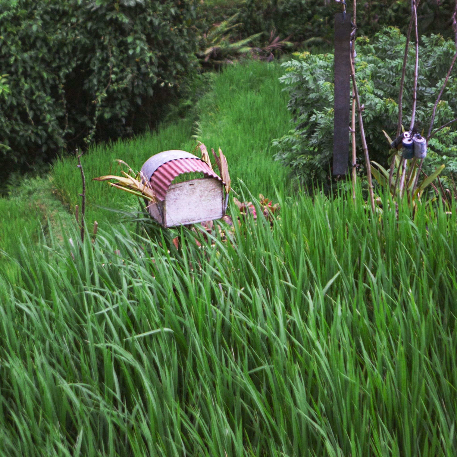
How much jaw opening does the bamboo stick at pixel <363, 136> require in meters? Answer in JSON.
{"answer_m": 0.02}
How much jaw opening does the dark hanging board require in meters? Answer in JSON.
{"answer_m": 0.08}
What is the longest measurement of the dark hanging board in meters? Answer in JSON.
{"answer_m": 0.89}
Determine the length of the white wooden box. Measure in meters. Answer in JSON.
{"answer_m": 0.42}
